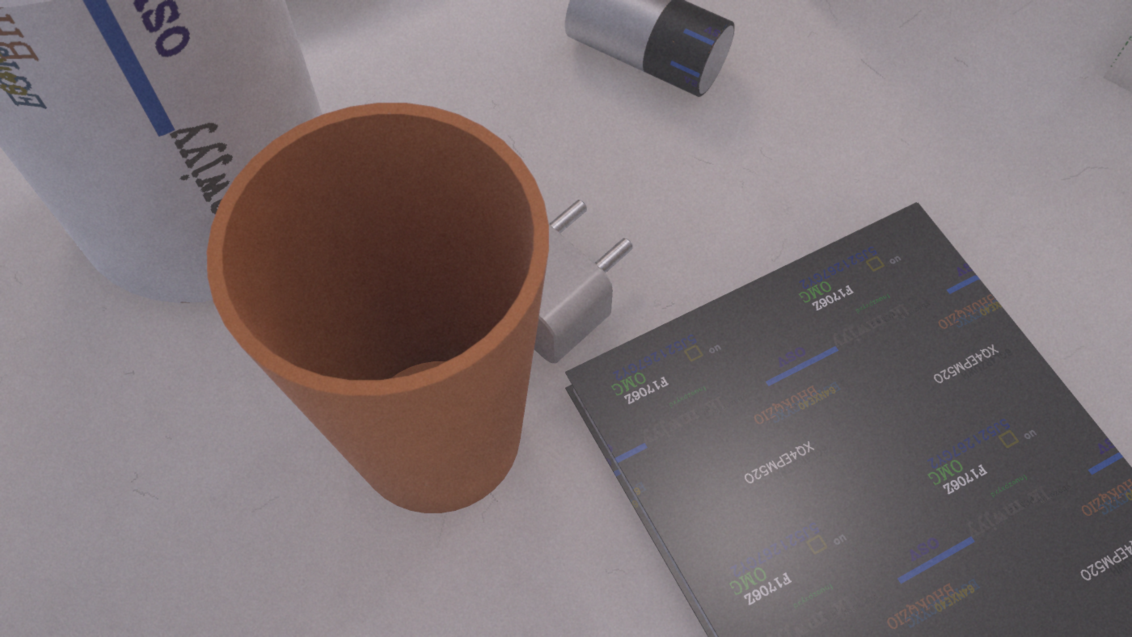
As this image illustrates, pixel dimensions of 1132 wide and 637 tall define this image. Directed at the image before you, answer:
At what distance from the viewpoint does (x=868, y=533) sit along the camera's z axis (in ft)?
0.923

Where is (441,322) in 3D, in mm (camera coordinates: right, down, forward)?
(-34, 1, 295)

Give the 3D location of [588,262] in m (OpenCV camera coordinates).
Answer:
(0.006, -0.016, 0.304)

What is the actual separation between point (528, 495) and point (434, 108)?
0.387 ft

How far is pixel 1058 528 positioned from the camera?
11.09 inches

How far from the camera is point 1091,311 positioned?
0.324m

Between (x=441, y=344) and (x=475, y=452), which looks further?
(x=441, y=344)

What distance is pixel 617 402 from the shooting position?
29.8 centimetres

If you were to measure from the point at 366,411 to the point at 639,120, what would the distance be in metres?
0.182

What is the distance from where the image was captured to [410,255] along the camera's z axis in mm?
270

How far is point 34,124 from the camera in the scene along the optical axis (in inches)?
9.66

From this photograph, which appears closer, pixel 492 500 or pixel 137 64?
pixel 137 64

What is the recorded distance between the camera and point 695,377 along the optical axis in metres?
0.302

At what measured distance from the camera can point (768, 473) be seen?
0.289 m

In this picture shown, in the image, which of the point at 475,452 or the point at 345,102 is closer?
the point at 475,452

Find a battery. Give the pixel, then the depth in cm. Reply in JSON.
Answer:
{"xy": [656, 37], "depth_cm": 34.5}

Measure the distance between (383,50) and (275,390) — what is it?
0.421 feet

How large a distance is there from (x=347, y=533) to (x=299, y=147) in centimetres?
11.6
